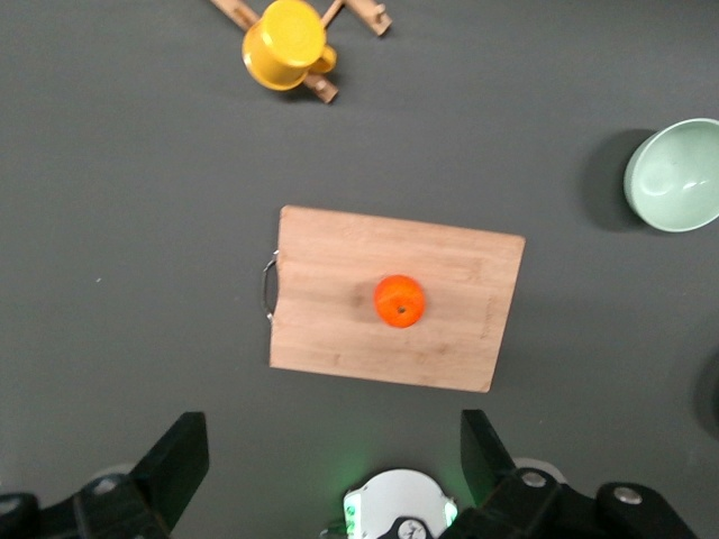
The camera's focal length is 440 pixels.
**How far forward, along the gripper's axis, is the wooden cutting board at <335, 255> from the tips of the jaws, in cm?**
43.7 cm

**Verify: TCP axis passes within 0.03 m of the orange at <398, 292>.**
no

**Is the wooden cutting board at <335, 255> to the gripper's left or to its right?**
left

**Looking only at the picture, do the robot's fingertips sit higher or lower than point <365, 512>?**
higher

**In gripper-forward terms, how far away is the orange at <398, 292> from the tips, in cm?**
38.9 cm

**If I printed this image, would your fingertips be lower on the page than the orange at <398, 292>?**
yes

